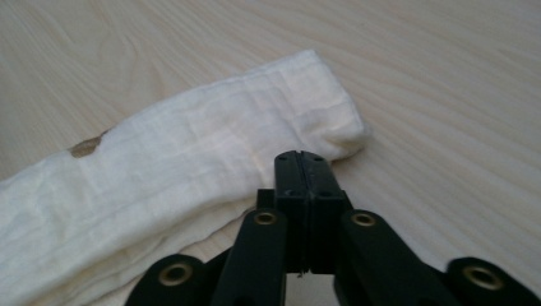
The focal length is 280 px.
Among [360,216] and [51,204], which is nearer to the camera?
[360,216]

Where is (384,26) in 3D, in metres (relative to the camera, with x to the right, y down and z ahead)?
(0.080, -0.089, 0.192)

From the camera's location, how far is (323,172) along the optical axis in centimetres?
8.8

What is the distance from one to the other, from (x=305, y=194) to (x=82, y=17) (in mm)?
239

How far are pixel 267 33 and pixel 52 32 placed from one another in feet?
0.535

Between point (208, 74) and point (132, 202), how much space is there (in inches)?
3.78

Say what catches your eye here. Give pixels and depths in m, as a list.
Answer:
- cloth (211, 139): 0.132 m

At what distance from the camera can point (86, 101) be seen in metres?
0.173

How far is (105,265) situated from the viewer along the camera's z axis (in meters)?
0.102

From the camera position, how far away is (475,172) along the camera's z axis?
0.137 meters

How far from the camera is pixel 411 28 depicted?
0.620 ft

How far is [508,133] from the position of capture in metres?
0.147

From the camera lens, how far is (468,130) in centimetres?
14.9

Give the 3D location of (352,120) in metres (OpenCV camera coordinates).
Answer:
(0.038, -0.015, 0.126)

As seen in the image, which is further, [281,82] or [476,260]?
[281,82]

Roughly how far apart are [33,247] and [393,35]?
0.226 meters

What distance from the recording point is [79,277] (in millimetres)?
100

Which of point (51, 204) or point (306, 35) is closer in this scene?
point (51, 204)
